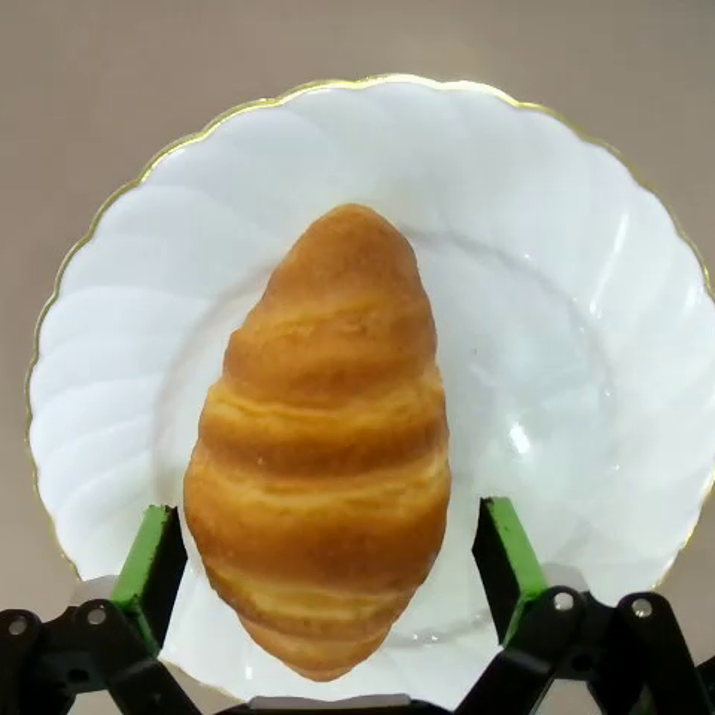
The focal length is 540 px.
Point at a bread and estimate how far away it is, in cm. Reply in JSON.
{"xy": [319, 432], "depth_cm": 11.4}
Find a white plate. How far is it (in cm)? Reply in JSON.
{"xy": [602, 298], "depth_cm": 13.0}
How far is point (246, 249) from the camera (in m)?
0.13
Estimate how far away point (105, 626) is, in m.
0.10
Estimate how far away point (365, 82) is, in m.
0.11
